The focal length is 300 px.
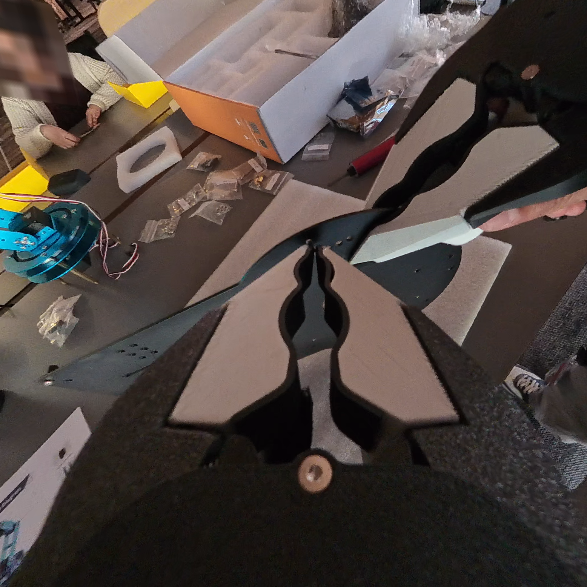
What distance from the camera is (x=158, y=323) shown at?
0.186 meters

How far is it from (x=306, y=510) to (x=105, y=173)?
749 mm

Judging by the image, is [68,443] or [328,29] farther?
[328,29]

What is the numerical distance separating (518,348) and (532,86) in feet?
0.633

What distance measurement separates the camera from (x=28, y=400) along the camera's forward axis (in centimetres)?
41.0

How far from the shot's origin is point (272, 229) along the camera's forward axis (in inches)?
15.08

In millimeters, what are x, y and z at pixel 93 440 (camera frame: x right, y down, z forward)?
(-39, 29, 66)

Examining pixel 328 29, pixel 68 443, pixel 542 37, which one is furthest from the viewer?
pixel 328 29

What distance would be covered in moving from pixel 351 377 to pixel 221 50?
67.8cm

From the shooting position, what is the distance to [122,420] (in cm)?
6.9

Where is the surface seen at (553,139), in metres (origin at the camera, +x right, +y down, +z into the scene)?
(0.098, -0.058, 0.102)

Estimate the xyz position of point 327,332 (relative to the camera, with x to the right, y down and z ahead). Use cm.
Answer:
(2.8, 2.9, 23.7)

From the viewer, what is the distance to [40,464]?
0.357 meters

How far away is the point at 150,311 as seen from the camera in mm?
402

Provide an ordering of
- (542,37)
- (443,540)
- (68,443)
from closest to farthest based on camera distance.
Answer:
1. (443,540)
2. (542,37)
3. (68,443)

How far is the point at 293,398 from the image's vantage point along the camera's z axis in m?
0.074

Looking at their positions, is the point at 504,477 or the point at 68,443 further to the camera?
the point at 68,443

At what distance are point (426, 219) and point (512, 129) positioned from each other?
0.156 feet

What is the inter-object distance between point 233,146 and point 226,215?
6.23 inches

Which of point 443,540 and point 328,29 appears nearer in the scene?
point 443,540

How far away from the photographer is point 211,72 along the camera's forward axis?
51.7 cm

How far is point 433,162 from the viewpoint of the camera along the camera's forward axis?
0.145 metres
